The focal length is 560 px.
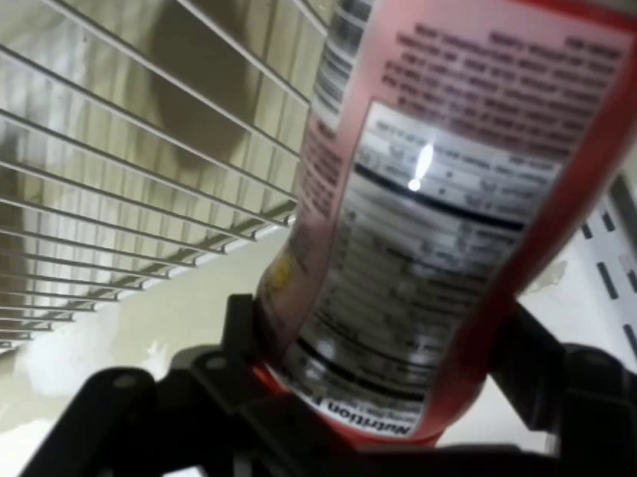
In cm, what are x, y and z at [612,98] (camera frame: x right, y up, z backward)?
(4.6, 2.2, -9.4)

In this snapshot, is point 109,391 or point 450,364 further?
point 450,364

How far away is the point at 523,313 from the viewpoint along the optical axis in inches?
5.93

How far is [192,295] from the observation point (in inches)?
16.42

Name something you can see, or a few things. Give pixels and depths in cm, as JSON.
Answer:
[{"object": "red container", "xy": [433, 210], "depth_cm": 10.7}]

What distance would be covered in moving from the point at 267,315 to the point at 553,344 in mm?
68

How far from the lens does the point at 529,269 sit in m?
0.12

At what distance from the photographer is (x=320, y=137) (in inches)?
4.50

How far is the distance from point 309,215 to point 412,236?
2.4cm

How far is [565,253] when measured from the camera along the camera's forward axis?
1.002 feet

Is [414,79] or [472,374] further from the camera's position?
[472,374]

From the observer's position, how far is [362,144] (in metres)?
0.11

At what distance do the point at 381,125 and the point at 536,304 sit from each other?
0.24m

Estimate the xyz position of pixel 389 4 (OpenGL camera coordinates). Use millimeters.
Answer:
(11, 39, -96)

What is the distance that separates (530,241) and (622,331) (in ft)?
0.69

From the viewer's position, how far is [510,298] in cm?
12.1

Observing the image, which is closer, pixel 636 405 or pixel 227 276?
pixel 636 405

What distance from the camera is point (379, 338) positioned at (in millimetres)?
124
